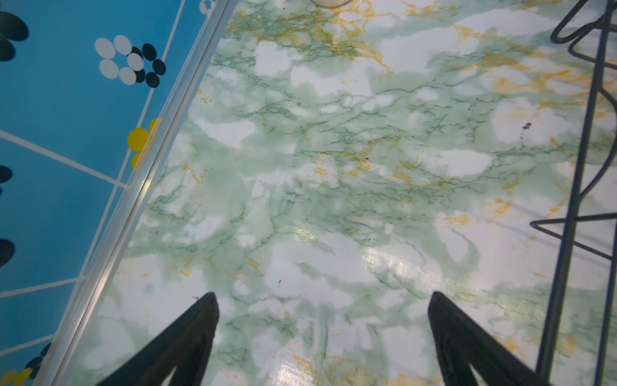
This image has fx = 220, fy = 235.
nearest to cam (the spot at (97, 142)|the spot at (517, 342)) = The spot at (517, 342)
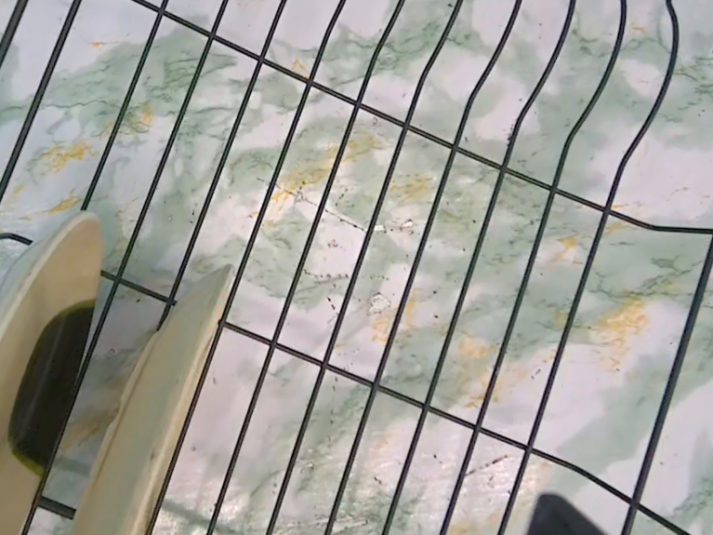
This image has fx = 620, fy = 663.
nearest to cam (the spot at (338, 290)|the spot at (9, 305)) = The spot at (9, 305)
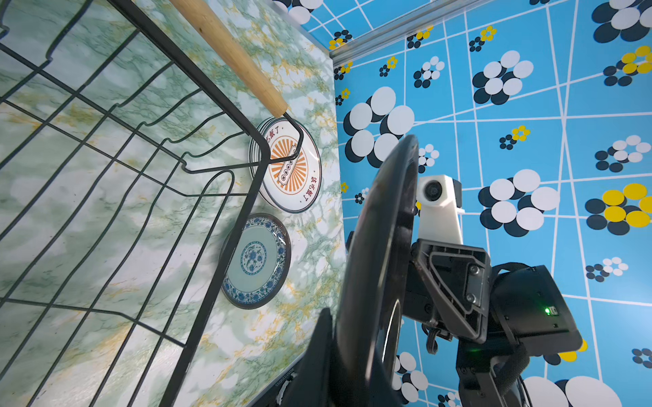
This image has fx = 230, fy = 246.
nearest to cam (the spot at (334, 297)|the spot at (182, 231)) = The spot at (182, 231)
